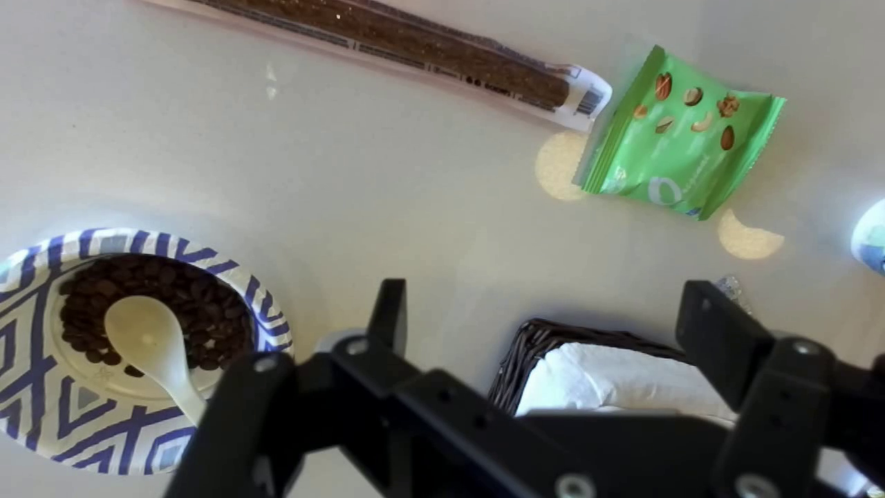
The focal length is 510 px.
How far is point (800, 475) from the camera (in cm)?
7.1
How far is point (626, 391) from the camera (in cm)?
29.7
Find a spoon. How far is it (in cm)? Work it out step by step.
Pixel: (147, 338)
Edges: (144, 375), (182, 334)
Apparent size = sqrt((182 - 144)**2 + (375 - 334)**2) = 56 px
True size ~ 3.3 cm
Depth = focal length * true size / apparent size = 510 * 3.3 / 56 = 30.1 cm
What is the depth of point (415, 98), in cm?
27.7
